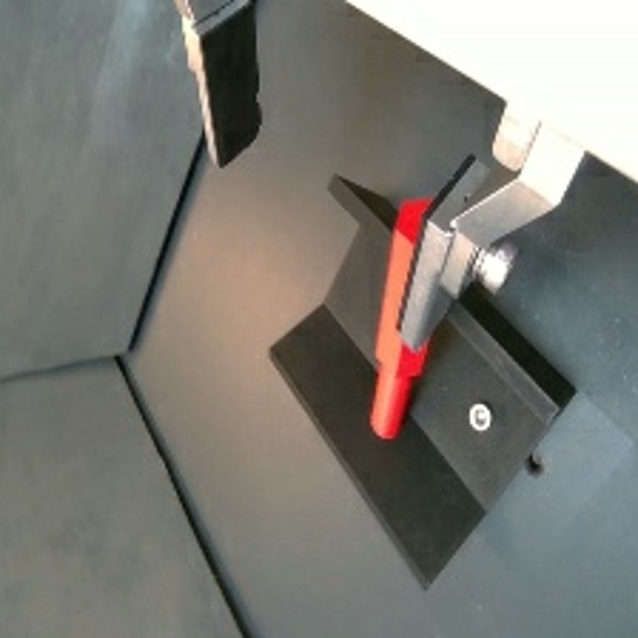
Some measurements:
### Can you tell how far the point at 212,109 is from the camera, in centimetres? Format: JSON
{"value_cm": 14.7}

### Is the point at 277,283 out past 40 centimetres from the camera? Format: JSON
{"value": false}

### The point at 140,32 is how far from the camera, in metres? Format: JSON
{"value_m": 0.301}

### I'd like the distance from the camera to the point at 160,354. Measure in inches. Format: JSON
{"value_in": 14.5}

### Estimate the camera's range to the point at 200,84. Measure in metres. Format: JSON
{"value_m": 0.142}

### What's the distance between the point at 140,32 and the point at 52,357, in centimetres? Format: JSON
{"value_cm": 23.0}

